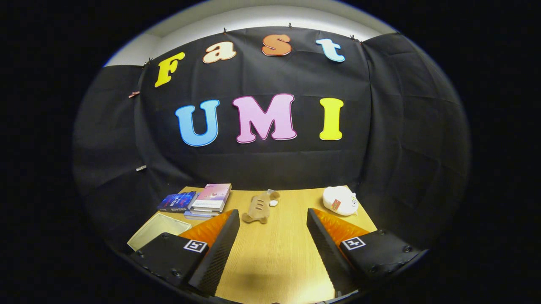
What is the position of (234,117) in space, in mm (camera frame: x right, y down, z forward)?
(-233, -265, 754)

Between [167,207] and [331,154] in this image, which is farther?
[331,154]

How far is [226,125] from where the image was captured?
767 mm

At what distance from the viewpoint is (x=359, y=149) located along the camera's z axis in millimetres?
857

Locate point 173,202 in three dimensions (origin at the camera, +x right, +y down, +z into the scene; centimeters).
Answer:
(-57.5, 29.2, 59.7)

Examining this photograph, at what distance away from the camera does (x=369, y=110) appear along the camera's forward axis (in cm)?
75.8

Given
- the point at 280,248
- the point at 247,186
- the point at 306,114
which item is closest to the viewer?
the point at 280,248

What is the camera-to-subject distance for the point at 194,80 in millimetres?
656

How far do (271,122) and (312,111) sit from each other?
10.05 inches

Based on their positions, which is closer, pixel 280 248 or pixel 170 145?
pixel 280 248

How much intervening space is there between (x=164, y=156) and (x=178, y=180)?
246 millimetres

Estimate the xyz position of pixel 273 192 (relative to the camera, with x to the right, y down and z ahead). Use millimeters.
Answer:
(-6, 205, 689)

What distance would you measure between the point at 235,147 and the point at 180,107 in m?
0.52

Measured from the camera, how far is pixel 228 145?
80.8 centimetres

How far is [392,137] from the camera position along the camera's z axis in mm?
659

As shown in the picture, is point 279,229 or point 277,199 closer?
point 279,229

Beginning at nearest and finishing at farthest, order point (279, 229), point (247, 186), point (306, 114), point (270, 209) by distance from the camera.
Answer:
point (279, 229)
point (270, 209)
point (306, 114)
point (247, 186)

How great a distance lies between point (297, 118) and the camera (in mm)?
770

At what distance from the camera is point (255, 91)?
2.326 feet

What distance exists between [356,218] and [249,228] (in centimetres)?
47.2

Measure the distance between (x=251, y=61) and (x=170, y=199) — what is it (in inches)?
42.33

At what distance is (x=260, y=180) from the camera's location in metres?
0.89

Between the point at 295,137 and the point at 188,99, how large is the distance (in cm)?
74.9
